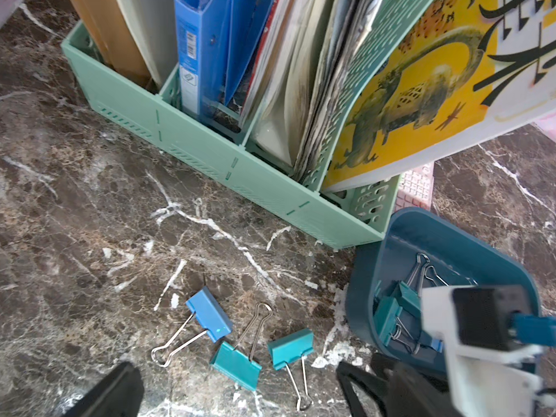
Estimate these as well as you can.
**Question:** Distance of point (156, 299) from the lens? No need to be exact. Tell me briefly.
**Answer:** Depth: 276 mm.

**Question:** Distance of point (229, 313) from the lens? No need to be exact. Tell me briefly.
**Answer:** Depth: 298 mm.

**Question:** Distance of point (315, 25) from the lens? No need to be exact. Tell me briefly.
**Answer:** Depth: 189 mm.

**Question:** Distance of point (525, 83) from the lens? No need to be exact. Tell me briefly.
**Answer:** Depth: 188 mm.

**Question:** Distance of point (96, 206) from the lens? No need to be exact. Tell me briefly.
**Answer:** Depth: 277 mm.

